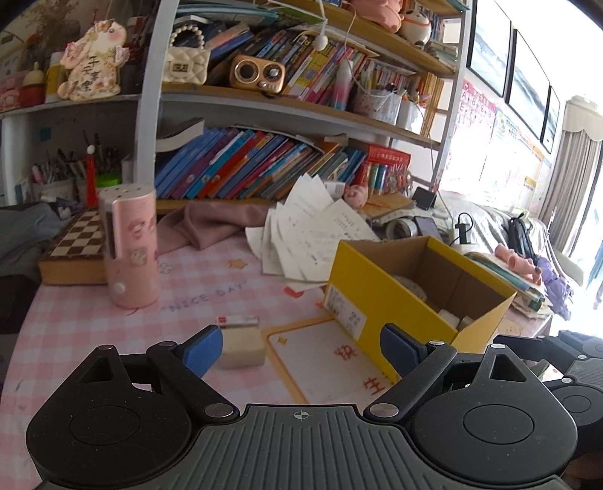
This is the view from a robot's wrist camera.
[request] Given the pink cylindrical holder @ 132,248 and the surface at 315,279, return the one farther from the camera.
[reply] surface at 315,279
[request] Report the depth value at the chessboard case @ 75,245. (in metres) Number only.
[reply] 0.373
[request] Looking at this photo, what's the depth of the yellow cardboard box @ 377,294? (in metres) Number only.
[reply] 0.349
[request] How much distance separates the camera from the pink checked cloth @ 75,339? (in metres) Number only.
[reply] 0.270
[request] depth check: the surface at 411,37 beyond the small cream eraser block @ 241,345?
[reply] yes
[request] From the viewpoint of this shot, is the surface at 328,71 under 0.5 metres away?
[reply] no
